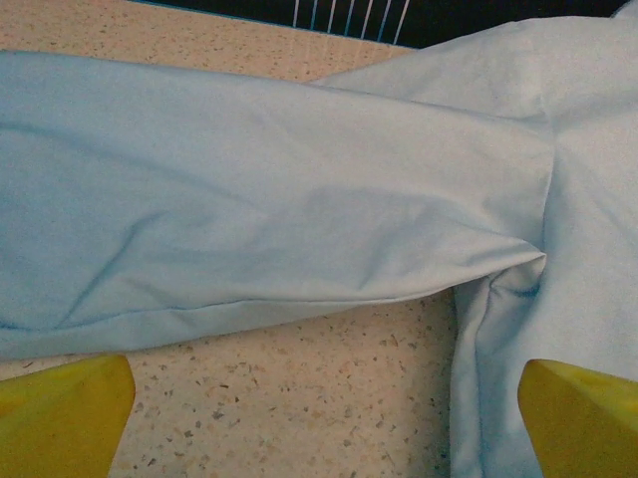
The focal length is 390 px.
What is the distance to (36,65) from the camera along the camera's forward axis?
207 millimetres

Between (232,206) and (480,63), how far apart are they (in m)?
0.203

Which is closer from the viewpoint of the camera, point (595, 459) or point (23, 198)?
point (595, 459)

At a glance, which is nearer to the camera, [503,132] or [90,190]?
[90,190]

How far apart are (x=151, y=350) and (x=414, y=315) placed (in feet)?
0.411

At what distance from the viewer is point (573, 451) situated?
0.075 meters

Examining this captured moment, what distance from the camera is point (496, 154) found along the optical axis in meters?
0.212

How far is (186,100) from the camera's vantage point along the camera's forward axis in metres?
0.207

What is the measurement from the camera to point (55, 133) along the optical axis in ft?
0.623

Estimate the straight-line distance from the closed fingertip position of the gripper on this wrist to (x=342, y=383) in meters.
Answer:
0.084

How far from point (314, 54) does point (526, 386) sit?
0.335 meters

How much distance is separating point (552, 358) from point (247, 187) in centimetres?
14.6

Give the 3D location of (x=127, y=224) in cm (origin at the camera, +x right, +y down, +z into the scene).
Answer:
(-8.9, -0.6, 17.9)

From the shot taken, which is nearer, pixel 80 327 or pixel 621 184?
pixel 80 327

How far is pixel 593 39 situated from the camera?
266 millimetres

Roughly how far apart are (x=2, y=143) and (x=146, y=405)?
0.145 m

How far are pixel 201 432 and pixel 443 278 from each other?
4.43 inches

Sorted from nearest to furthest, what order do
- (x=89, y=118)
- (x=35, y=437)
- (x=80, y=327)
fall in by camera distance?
1. (x=35, y=437)
2. (x=80, y=327)
3. (x=89, y=118)

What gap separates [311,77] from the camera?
326 millimetres

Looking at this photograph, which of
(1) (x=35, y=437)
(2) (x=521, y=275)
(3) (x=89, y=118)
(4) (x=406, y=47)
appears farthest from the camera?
(4) (x=406, y=47)

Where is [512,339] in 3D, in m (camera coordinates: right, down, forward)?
(0.076, 0.040, 0.151)

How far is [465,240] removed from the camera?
0.560 ft

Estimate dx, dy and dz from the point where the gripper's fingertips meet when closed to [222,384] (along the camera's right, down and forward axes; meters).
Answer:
(-0.041, 0.027, 0.069)

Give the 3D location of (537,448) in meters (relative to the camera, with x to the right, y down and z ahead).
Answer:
(0.050, 0.048, 0.087)

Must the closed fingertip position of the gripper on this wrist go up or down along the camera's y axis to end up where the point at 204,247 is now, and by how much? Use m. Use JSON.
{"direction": "up", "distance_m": 0.030}

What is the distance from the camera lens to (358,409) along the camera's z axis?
165 millimetres

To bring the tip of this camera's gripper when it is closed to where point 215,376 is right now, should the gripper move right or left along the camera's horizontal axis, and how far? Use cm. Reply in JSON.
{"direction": "left", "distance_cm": 4.5}
